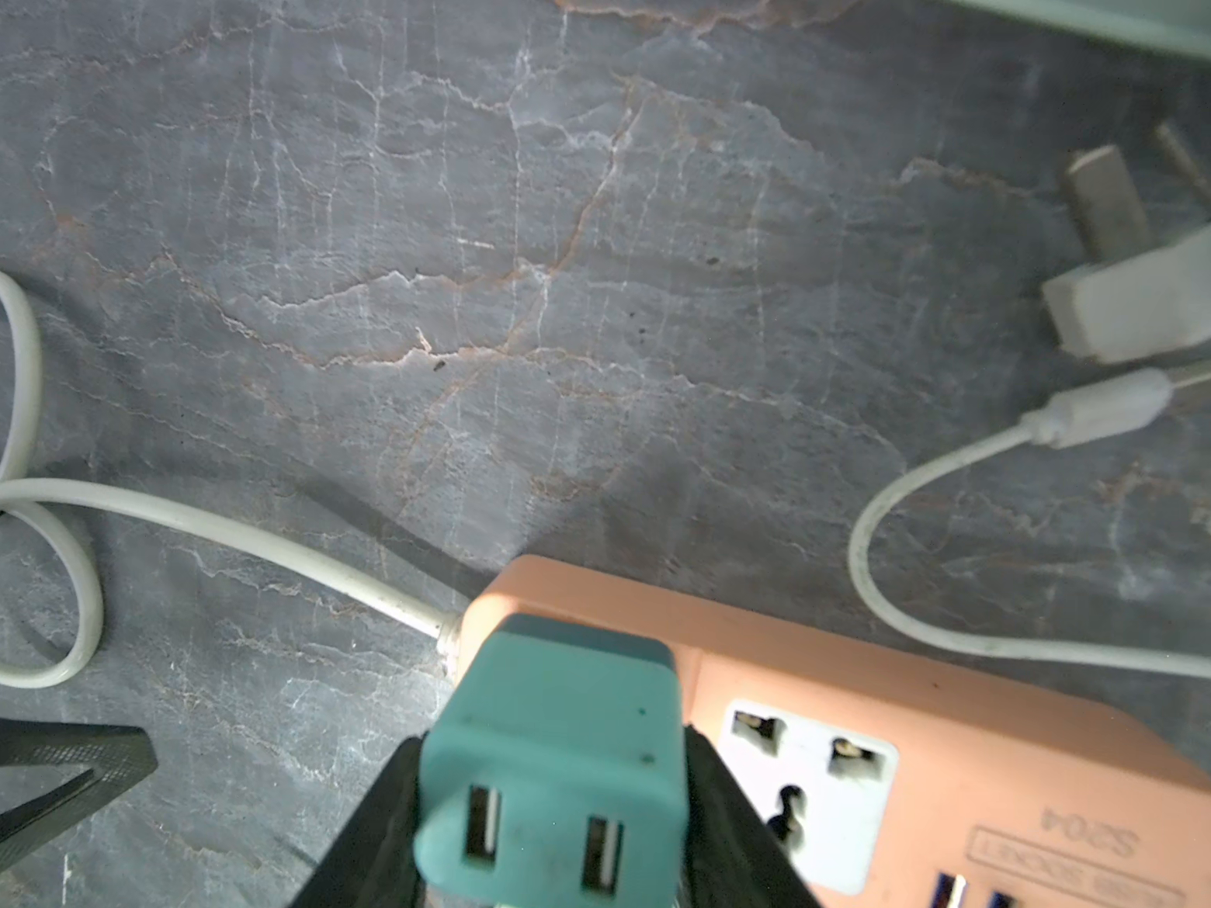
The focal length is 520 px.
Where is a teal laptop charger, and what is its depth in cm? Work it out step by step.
Location: (554, 745)
Endpoints: (423, 746), (687, 796)
Span in the image = sqrt((687 - 423)^2 + (796 - 746)^2) = 269 px
Real span: about 3.9 cm
Depth = focal length * real span / span in the image = 520 * 3.9 / 269 = 7.5 cm
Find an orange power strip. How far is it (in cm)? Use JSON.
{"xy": [1051, 823], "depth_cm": 9.7}
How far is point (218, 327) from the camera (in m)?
0.18
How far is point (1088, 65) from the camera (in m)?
0.11
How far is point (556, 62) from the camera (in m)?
0.14
